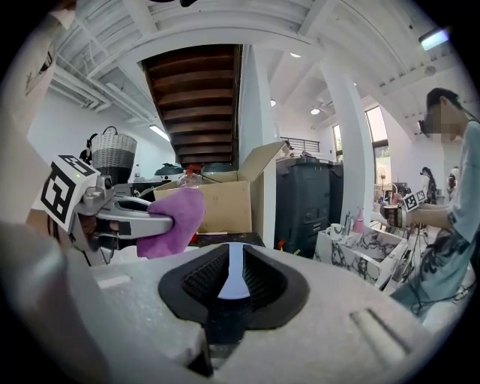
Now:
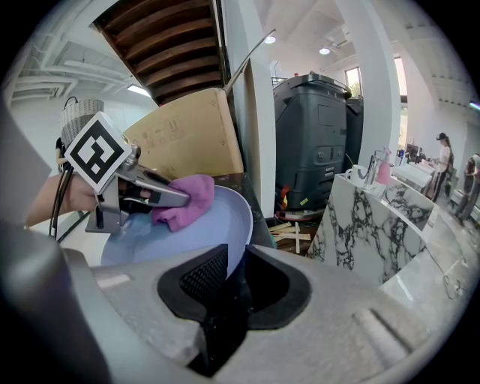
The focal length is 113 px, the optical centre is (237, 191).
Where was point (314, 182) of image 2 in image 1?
[304, 236]
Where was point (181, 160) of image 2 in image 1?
[214, 220]
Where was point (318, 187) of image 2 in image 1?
[308, 239]
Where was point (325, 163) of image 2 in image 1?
[312, 221]
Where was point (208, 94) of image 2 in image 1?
[242, 185]
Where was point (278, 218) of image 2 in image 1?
hidden
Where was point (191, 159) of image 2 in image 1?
[222, 221]
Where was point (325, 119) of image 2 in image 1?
[312, 188]
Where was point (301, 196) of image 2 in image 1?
[294, 247]
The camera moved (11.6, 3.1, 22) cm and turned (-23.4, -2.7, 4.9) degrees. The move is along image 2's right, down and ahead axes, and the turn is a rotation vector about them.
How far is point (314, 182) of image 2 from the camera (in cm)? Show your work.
Same point in image 1: (304, 236)
Lens distortion: too large to triangulate
Depth by eye ≈ 70.9 cm
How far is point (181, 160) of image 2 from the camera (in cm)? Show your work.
Same point in image 1: (214, 220)
Lens distortion: too large to triangulate
Depth by eye ≈ 38.1 cm
